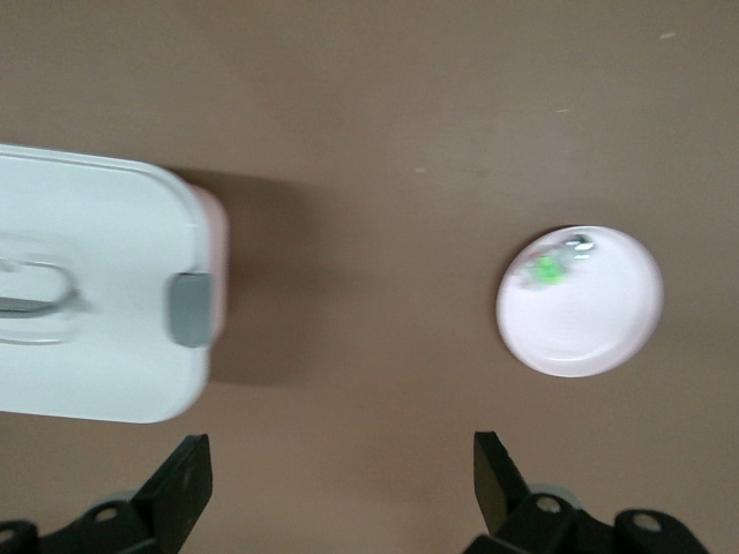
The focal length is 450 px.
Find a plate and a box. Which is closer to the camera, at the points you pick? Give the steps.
Plate: at (589, 323), depth ≈ 54.3 cm
Box: at (92, 346), depth ≈ 38.9 cm
Compare the depths: 38.9 < 54.3
Closer: box
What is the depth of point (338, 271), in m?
0.533
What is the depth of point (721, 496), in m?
0.598
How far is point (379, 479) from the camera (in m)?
0.594
